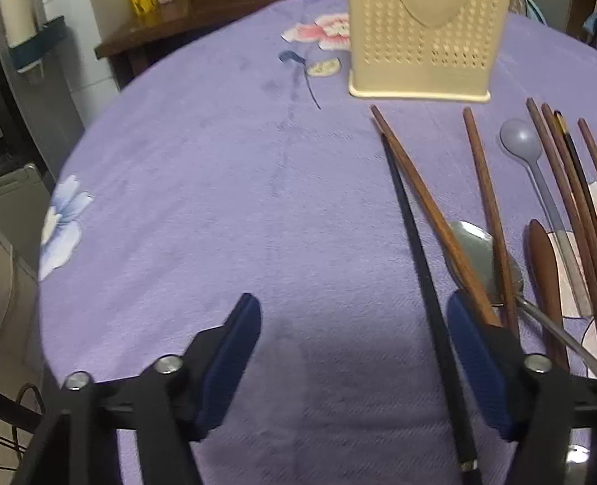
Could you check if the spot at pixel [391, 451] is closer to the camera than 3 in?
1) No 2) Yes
1
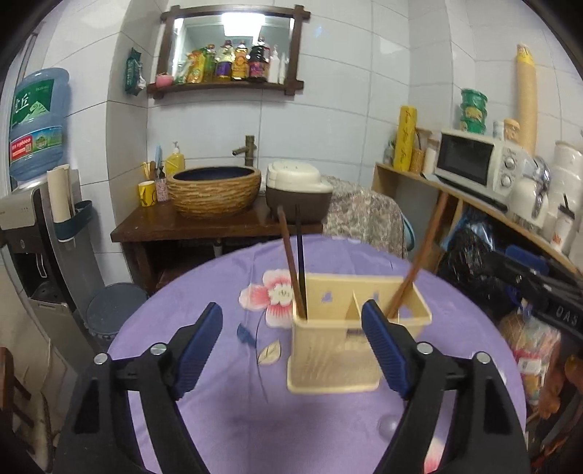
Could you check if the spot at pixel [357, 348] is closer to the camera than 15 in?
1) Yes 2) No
1
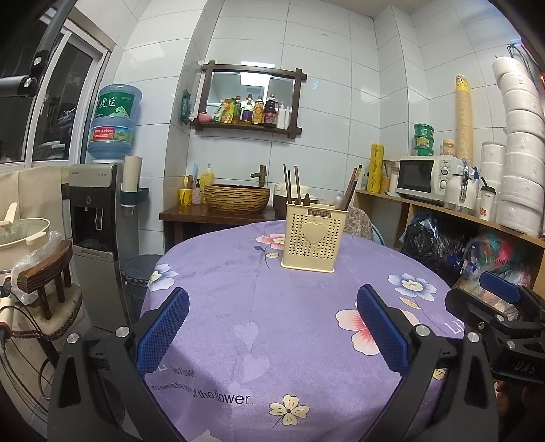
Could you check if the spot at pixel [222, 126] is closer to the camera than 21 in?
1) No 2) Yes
1
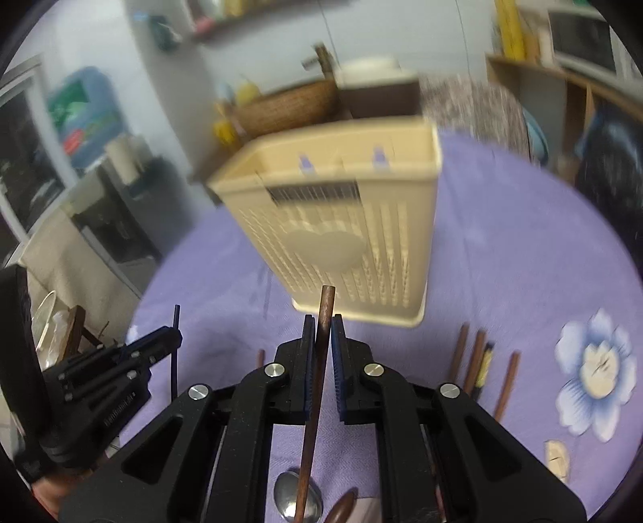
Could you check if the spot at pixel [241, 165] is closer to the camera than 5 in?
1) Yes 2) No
2
